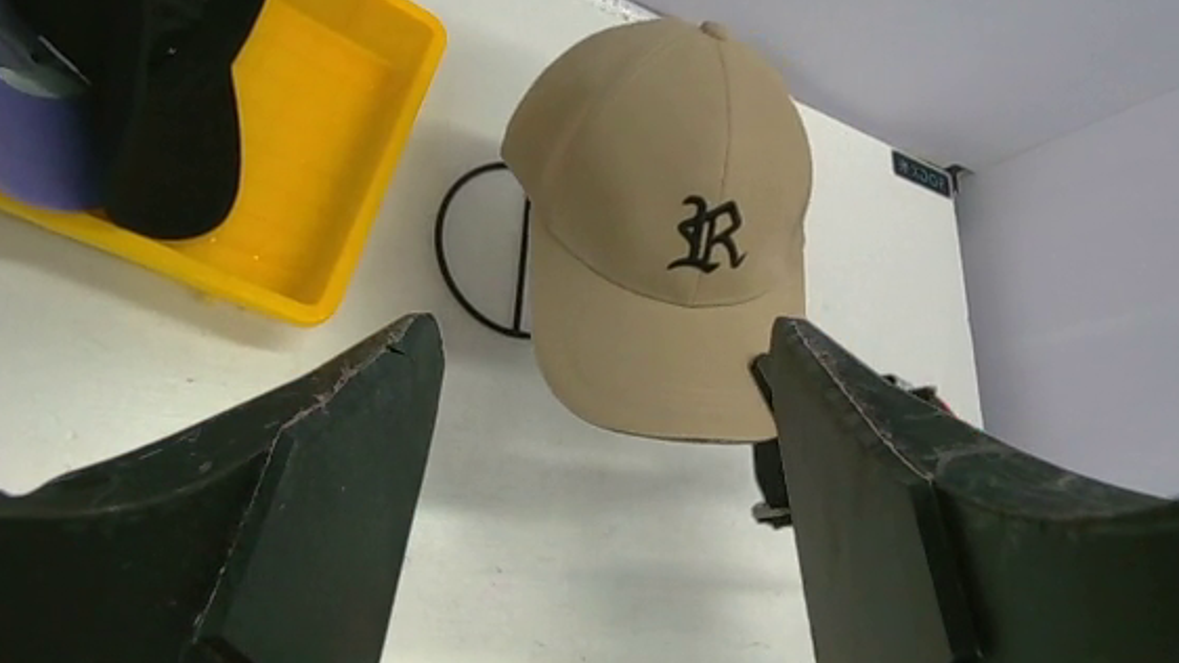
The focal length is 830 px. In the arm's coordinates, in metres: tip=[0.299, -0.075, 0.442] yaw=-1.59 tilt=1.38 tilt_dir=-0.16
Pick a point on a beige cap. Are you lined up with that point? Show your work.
Beige cap: pixel (655, 150)
Where the gripper would land if it went straight down: (183, 536)
Gap right in the picture: about 0.145 m
Gap up in the picture: about 0.181 m
Picture right, in the arm's axes = (cos(yaw), sin(yaw)) = (cos(-1.59), sin(-1.59)) = (-0.019, -1.000)
Picture up, in the arm's axes = (-sin(yaw), cos(yaw)) = (1.000, -0.019)
Move = gap right * picture right + gap up * picture up = 0.145 * (-0.019, -1.000) + 0.181 * (1.000, -0.019) = (0.178, -0.148) m
Goal = tip + move = (0.299, -0.075) + (0.178, -0.148) = (0.477, -0.223) m
Distance to move = sqrt(0.178^2 + (-0.148)^2) = 0.231 m
Lined up (within 0.02 m)? 0.231 >= 0.02, so no
